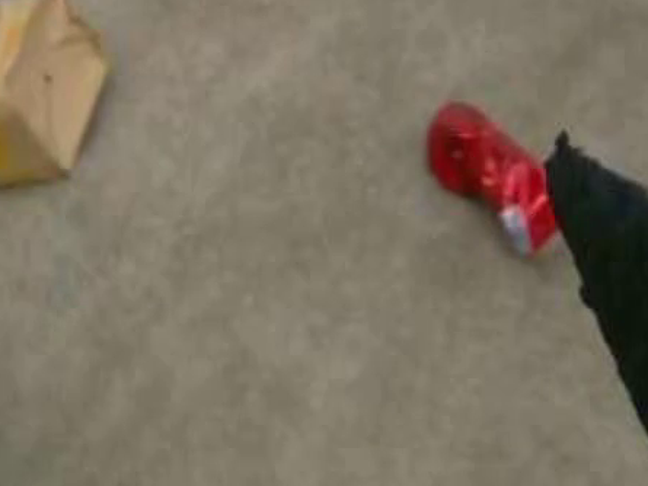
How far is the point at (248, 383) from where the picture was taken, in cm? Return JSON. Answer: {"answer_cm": 54.7}
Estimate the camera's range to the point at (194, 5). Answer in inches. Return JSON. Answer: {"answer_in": 32.0}
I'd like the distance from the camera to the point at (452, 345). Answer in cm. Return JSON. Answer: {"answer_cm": 57.4}
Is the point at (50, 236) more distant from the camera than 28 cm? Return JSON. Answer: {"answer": true}
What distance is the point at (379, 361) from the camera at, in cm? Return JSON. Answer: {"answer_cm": 56.2}
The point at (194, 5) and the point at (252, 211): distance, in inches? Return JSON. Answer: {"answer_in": 10.6}
